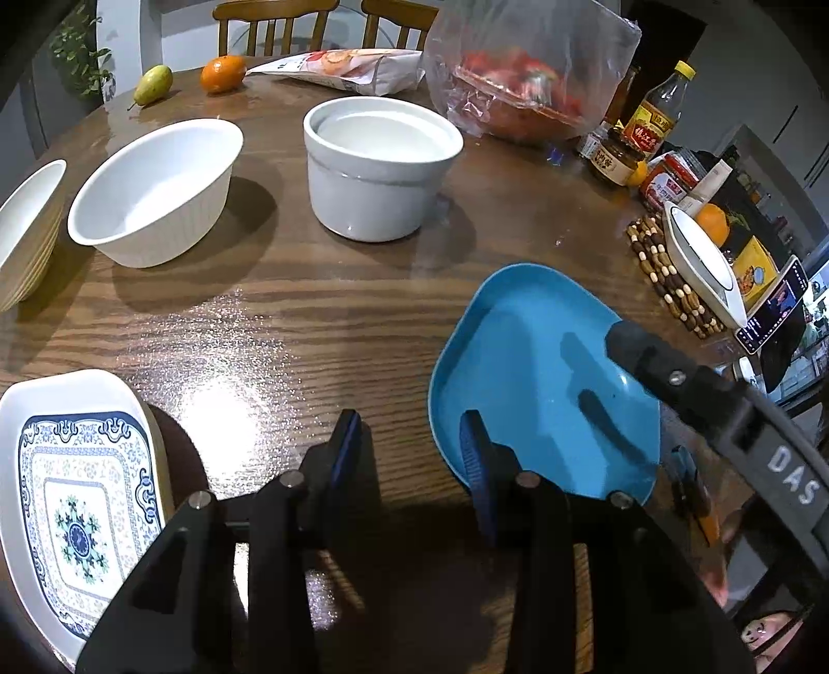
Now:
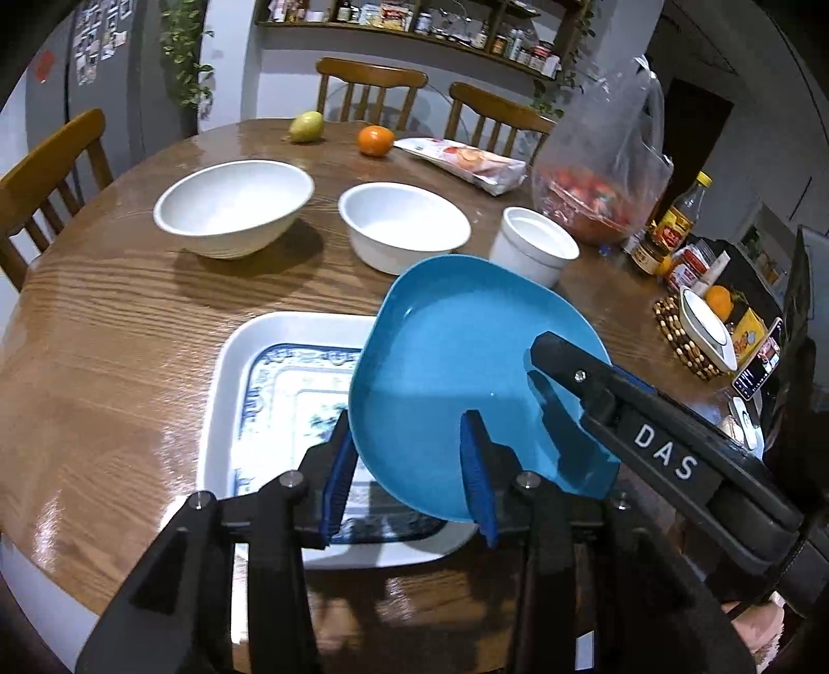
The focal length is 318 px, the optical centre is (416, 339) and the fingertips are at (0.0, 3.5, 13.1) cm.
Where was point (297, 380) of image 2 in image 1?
[42, 466]
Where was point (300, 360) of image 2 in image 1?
[43, 438]
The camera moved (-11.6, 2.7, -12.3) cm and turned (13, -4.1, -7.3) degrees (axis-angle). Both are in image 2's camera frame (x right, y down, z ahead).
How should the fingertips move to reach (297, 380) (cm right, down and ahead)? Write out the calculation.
In image 1: (42, 466)
Lens distortion: too large to triangulate
Depth by eye ≈ 18.0 cm
Right of the camera ≈ -7.1 cm
Down from the camera ≈ 2.5 cm
From the fingertips = (right, down, depth) - fingertips = (-7.1, 2.5, 18.0) - (0.0, 3.5, 13.1) = (-7.1, -1.0, 4.9) cm
Would the fingertips close on that exact spot? no
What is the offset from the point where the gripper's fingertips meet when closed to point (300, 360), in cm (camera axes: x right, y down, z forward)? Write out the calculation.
In image 1: (43, 438)
Lens distortion: too large to triangulate
Depth by eye ≈ 18.9 cm
Right of the camera ≈ -7.2 cm
Down from the camera ≈ 1.3 cm
From the fingertips = (right, down, depth) - fingertips = (-7.2, 1.3, 18.9) - (0.0, 3.5, 13.1) = (-7.2, -2.2, 5.8) cm
Would the fingertips close on that exact spot? no
